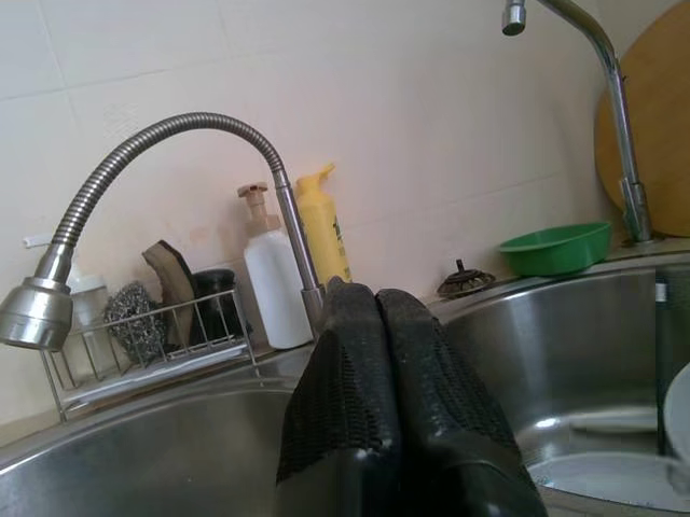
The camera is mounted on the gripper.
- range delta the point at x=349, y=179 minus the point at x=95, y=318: 0.111 meters.
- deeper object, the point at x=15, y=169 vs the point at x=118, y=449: The point at x=15, y=169.
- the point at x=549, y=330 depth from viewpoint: 0.487 meters.
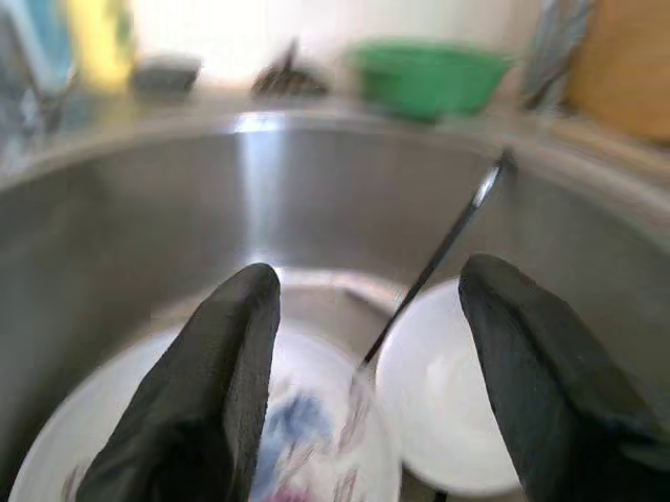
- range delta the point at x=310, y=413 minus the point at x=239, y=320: 0.208 meters.
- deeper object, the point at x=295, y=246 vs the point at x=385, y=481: The point at x=295, y=246.
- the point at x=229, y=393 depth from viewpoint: 0.060 meters.
